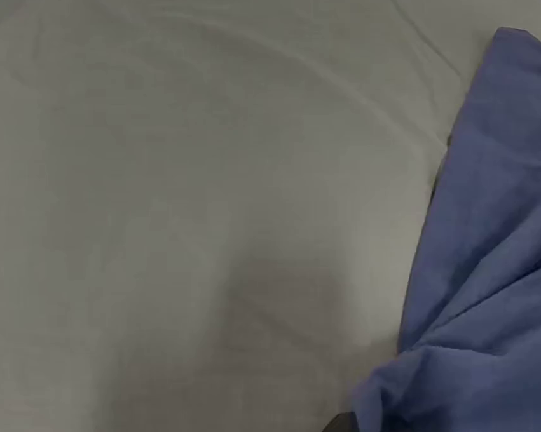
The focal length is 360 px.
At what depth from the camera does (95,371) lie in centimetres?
12.5

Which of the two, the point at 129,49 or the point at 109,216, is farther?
the point at 129,49

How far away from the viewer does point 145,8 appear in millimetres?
347

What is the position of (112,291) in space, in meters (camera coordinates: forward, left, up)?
(0.146, 0.069, -0.029)

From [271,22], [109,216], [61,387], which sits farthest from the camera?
[271,22]

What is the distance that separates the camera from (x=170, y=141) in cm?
19.8

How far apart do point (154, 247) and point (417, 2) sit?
404 mm

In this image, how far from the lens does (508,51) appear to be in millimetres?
270

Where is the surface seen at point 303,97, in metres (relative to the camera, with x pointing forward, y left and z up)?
(0.218, -0.018, 0.074)

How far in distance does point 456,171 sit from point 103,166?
0.632 feet

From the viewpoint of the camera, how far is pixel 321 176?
179 millimetres

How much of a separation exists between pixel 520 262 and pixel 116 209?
0.651 ft

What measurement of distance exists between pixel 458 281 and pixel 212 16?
12.22 inches

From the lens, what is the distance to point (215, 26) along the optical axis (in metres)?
0.295

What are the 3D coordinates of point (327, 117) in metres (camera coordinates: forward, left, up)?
(0.205, -0.031, 0.058)

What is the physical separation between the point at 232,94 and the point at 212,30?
11.2 centimetres

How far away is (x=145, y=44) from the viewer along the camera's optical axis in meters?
0.283

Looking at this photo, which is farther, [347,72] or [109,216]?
[347,72]

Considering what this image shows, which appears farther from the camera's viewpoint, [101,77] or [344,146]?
[101,77]

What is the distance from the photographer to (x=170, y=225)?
0.165m

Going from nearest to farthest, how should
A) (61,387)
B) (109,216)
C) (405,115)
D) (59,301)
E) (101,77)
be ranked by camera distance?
(61,387) → (59,301) → (109,216) → (405,115) → (101,77)

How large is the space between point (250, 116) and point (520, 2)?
637 mm

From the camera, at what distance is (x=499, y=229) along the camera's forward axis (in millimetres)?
156
